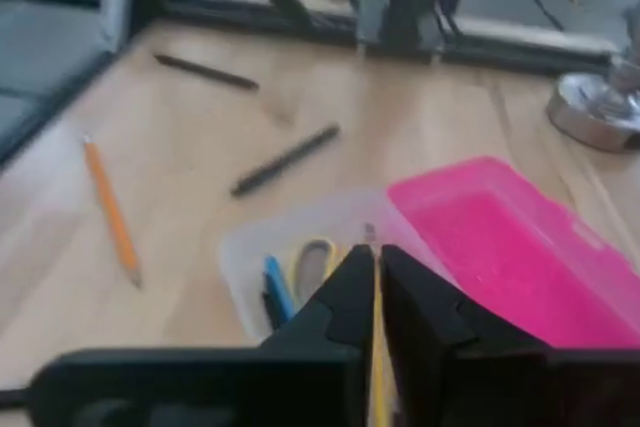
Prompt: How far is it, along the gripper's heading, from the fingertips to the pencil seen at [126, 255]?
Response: 16.6 centimeters.

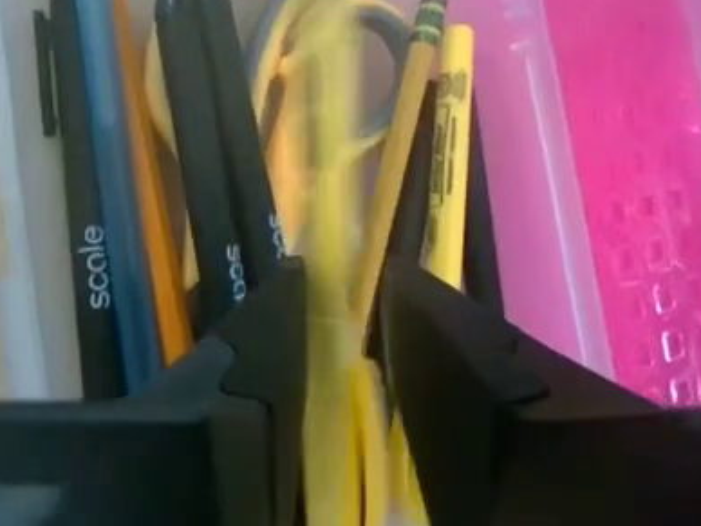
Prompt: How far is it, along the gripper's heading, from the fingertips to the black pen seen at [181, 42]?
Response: 3.6 centimeters.

